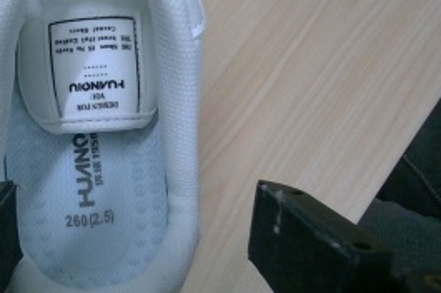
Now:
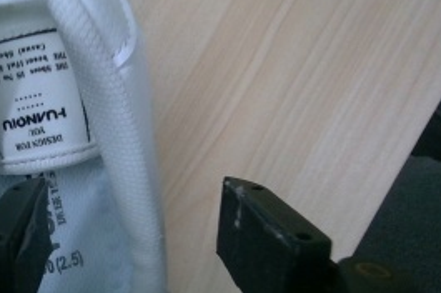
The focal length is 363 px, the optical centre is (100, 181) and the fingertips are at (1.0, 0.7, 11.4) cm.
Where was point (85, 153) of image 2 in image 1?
[134, 122]
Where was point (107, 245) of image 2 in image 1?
[136, 208]
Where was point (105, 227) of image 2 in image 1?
[137, 192]
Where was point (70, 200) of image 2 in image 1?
[109, 165]
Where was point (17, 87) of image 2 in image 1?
[87, 57]
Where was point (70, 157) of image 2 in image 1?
[121, 122]
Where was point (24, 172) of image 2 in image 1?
[77, 130]
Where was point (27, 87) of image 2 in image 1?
[95, 58]
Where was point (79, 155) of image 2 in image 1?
[128, 122]
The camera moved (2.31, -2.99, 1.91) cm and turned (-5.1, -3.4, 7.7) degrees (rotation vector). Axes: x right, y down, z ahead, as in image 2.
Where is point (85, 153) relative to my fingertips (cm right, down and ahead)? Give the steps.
Same point in image 1: (134, 122)
Lens distortion: small
Corrected for the turn = (134, 122) rotated by (5.1, 3.4, -7.7) degrees = (146, 82)
Shift in y = 82 - 153 = -71 px
Pixels from centre = 82 - 181 = -99 px
Depth = (focal length * move down - pixels from centre * move ahead) / shift = (363 * (-2.99) - (-99) * 1.91) / (-71) = (-1085.37 - (-189.09)) / (-71) = -896.28 / (-71) = 12.6 cm
Right of the camera = (x - centre x) * depth / focal length = (85 - 100) * 12.6 / 363 = -0.5 cm
Down from the camera = (y - centre y) * depth / focal length = (153 - 181) * 12.6 / 363 = -1.0 cm
From the fingertips = (right, down, depth) - fingertips = (-0.5, -1.0, 12.6) - (1.0, 0.7, 11.4) = (-1.5, -1.7, 1.2) cm
Between the fingers? no
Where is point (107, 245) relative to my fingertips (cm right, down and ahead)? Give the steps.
Same point in image 1: (136, 208)
Lens distortion: small
Corrected for the turn = (136, 208) rotated by (5.1, 3.4, -7.7) degrees = (159, 169)
Shift in y = 169 - 245 = -76 px
Pixels from centre = 169 - 181 = -12 px
Depth = (focal length * move down - pixels from centre * move ahead) / shift = (363 * (-2.99) - (-12) * 1.91) / (-76) = (-1085.37 - (-22.92)) / (-76) = -1062.45 / (-76) = 14.0 cm
Right of the camera = (x - centre x) * depth / focal length = (107 - 100) * 14.0 / 363 = 0.3 cm
Down from the camera = (y - centre y) * depth / focal length = (245 - 181) * 14.0 / 363 = 2.5 cm
From the fingertips = (right, down, depth) - fingertips = (0.3, 2.5, 14.0) - (1.0, 0.7, 11.4) = (-0.7, 1.8, 2.6) cm
Between the fingers? no
